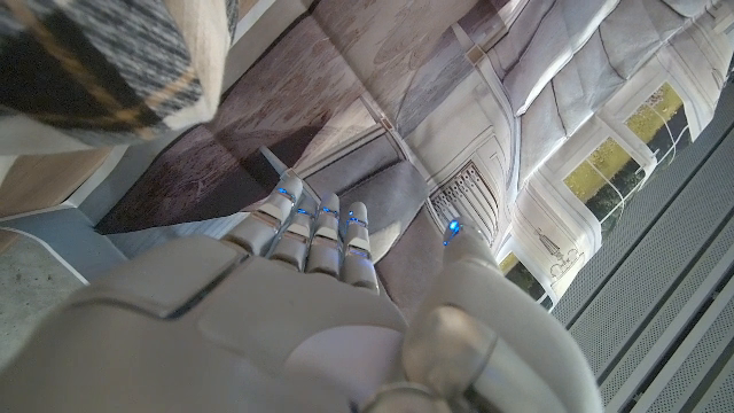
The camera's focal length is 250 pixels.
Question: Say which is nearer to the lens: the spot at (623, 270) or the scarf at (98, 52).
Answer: The nearer one is the scarf at (98, 52).

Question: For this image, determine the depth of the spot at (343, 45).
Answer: The depth is 41.5 centimetres.

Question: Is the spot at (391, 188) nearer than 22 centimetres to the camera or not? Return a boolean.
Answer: False

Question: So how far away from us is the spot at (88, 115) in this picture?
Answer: Close to 9.0 centimetres.

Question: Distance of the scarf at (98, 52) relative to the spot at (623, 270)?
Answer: 168.6 centimetres

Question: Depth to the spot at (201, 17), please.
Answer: Close to 12.2 centimetres.

